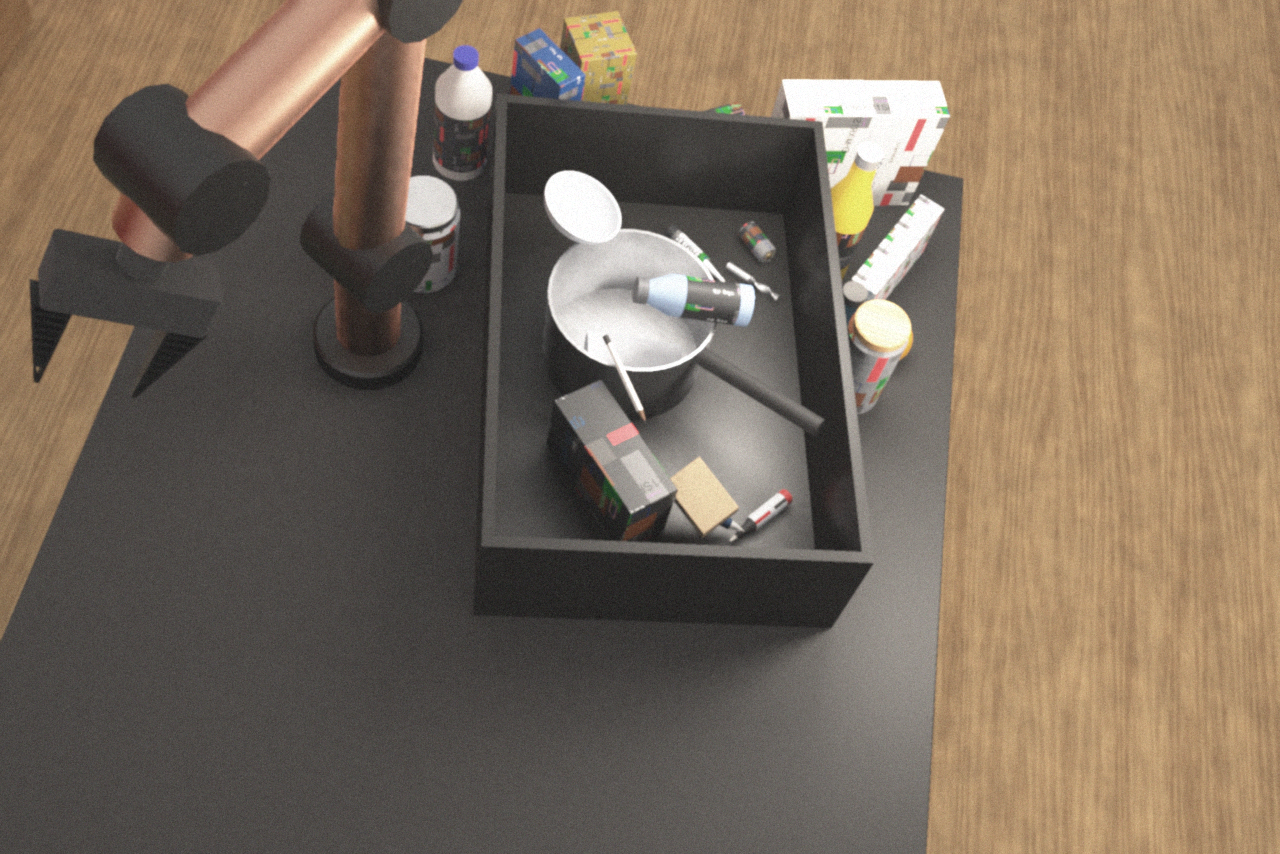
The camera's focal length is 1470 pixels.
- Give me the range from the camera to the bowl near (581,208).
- 5.7 ft
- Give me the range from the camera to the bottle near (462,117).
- 5.9 ft
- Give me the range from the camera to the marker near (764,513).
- 5.5 ft
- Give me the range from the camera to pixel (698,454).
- 5.7 ft
